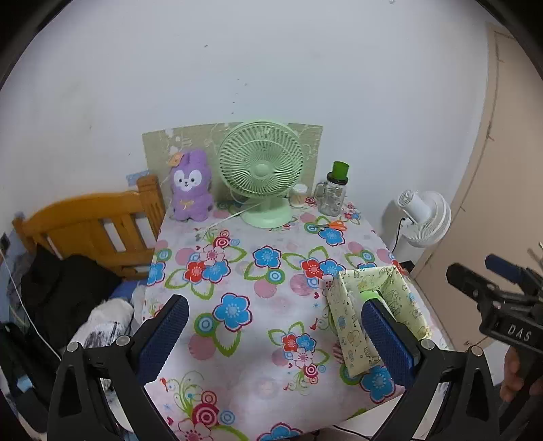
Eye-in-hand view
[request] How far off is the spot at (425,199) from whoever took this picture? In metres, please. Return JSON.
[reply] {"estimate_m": 0.791}
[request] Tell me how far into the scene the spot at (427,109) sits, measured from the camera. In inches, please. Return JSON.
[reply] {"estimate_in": 24.0}
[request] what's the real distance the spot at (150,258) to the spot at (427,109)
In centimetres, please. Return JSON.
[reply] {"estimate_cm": 140.3}
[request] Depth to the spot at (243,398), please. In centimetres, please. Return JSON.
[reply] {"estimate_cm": 29.0}
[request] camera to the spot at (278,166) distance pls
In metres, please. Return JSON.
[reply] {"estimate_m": 0.471}
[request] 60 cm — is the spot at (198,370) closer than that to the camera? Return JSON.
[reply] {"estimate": true}
